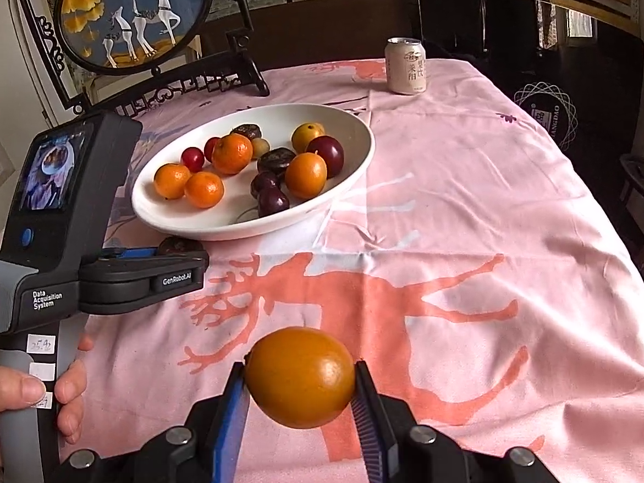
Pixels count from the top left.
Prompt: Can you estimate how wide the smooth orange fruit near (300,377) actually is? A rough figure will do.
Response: I'd put it at 4 cm.

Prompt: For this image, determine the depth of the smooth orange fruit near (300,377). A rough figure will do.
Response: 11 cm from the camera.

